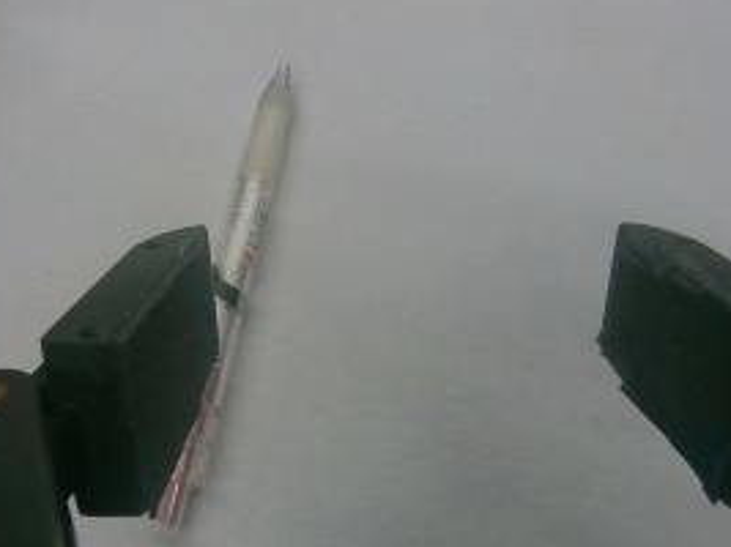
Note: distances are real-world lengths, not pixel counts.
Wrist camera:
What distance separates point (171, 195) from point (42, 291)?
=> 4.5 centimeters
Pick the nearer of point (171, 195) and point (6, 25).
=> Point (171, 195)
Under 40 centimeters from the camera, point (264, 113)?
=> Yes
How far is point (6, 25) to point (543, 471)?
=> 25.2 centimeters
Estimate the camera's range to point (688, 222).
=> 17.0 centimeters
Nearer to camera: point (420, 72), or point (42, 291)?
=> Point (42, 291)
From this vantage point, how far off is point (543, 471)?
=> 13.5 centimeters
